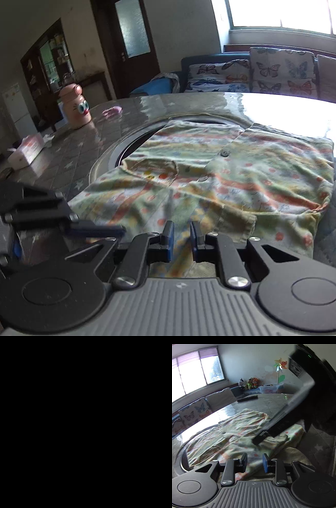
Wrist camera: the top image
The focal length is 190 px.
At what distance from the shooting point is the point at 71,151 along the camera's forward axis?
0.439m

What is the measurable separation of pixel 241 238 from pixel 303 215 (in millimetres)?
66

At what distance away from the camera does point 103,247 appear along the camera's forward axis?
0.266ft

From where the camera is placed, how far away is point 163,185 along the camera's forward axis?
0.721 feet

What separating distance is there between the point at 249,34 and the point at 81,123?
2288mm

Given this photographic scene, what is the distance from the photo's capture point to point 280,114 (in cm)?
35.6

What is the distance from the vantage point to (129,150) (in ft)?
1.199

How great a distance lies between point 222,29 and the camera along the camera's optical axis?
1639mm

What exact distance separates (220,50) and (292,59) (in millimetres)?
751

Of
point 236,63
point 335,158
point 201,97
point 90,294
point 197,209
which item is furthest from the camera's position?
point 236,63

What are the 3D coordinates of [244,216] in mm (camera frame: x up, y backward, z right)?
(-44, -161, 69)

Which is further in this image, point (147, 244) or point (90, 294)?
point (147, 244)

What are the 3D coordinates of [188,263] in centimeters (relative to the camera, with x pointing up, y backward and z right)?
(-8.0, -14.6, 1.6)

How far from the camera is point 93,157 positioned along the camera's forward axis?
0.377 metres

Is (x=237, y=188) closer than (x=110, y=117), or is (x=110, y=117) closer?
(x=237, y=188)

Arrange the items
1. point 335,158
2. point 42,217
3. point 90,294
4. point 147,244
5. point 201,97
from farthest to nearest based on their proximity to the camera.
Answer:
point 201,97
point 335,158
point 42,217
point 147,244
point 90,294

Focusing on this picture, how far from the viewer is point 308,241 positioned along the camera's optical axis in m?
0.121

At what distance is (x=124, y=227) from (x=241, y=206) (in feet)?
0.391

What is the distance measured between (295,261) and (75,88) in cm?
65.3

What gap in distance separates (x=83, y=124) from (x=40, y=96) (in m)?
4.638

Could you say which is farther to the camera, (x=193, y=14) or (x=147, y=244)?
(x=193, y=14)

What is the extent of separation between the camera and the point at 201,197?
193 millimetres

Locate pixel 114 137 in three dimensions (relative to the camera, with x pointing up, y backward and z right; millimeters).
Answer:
(72, -432, -124)
